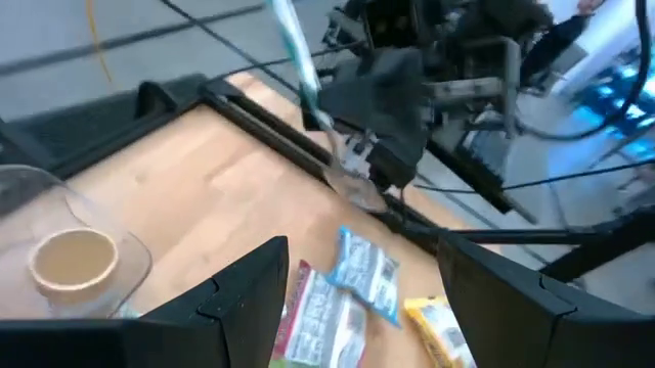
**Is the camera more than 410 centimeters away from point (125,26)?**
No

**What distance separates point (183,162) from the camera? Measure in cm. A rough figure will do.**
52 centimeters

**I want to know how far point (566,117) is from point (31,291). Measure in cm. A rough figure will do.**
516 centimeters

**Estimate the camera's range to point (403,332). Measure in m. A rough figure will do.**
0.50 meters

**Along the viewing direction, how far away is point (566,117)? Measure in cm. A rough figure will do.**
417 centimeters

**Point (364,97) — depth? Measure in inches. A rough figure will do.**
9 inches

